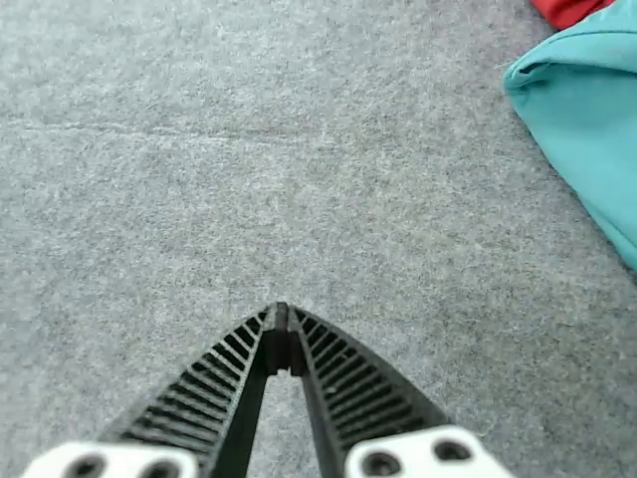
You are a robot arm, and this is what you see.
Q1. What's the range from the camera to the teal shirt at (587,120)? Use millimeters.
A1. 204 mm

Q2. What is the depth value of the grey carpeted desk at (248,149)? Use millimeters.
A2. 264 mm

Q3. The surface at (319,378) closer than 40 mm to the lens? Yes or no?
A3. No

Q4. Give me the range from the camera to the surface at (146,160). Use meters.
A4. 0.280 m

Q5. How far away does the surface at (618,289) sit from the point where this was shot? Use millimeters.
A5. 193 mm

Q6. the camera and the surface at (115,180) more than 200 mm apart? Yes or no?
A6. Yes

